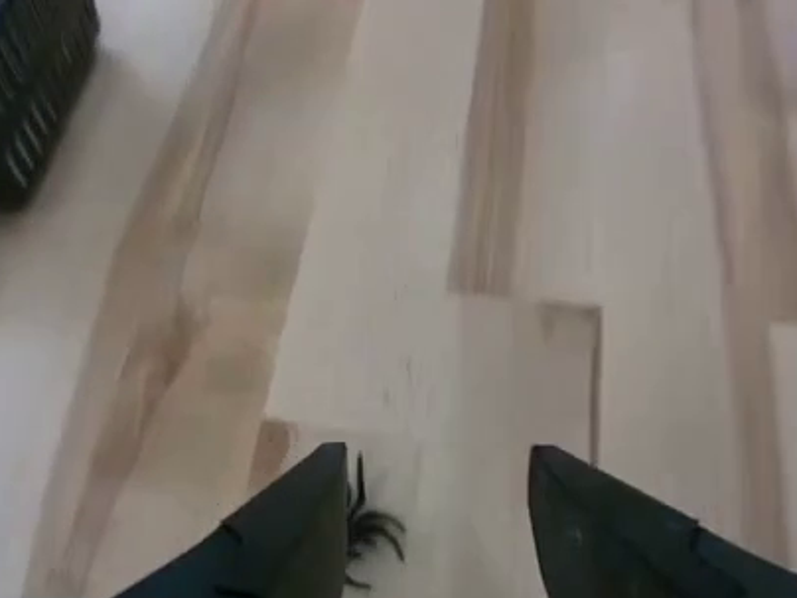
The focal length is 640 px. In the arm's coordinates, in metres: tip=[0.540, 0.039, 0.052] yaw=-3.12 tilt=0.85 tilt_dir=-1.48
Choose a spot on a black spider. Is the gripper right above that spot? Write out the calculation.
Black spider: pixel (373, 525)
Where the gripper would land: (442, 539)
Error right in the picture ≈ -0.017 m
Error up in the picture ≈ 0.003 m
Picture right, in the arm's axes = (cos(yaw), sin(yaw)) = (cos(-3.12), sin(-3.12)) = (-1.000, -0.022)
Picture up, in the arm's axes = (-sin(yaw), cos(yaw)) = (0.022, -1.000)
Move = error right × picture right + error up × picture up = -0.017 × (-1.000, -0.022) + 0.003 × (0.022, -1.000) = (0.017, -0.003) m
Target = tip + move = (0.540, 0.039) + (0.017, -0.003) = (0.557, 0.036) m
Length of the move = √(0.017² + (-0.003)²) = 0.017 m
Lined up (within 0.02 m)? 0.017 < 0.02, so yes
